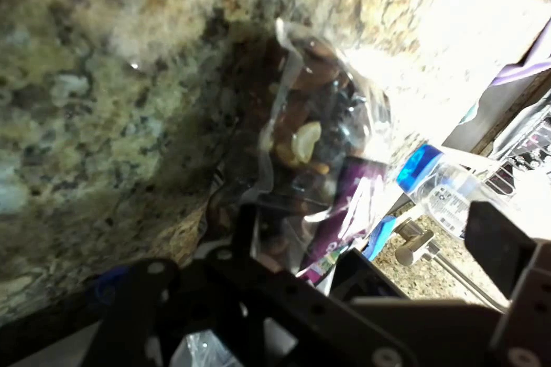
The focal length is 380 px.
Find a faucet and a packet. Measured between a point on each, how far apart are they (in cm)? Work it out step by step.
Faucet: at (414, 243), depth ≈ 90.5 cm
Packet: at (316, 142), depth ≈ 15.3 cm
Difference in the image plane ≈ 32.1 cm
Depth difference = 90.5 − 15.3 = 75.2 cm
Distance = √(difference in the image plane² + depth difference²) = √(32.1² + 75.2²) = 81.8 cm
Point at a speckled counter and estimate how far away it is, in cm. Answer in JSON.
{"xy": [60, 121], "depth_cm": 12.3}
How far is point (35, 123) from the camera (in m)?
0.12
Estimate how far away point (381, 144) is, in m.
0.18
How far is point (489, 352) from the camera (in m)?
0.07
